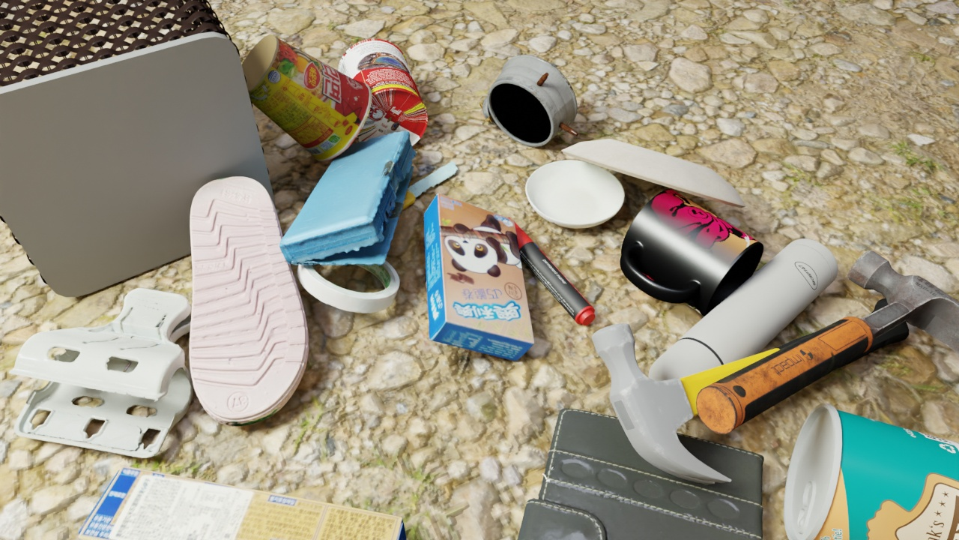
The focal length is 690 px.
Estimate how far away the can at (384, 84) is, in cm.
81.4
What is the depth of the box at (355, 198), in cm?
68.2
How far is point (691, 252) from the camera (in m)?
0.590
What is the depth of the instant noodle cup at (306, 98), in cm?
72.0
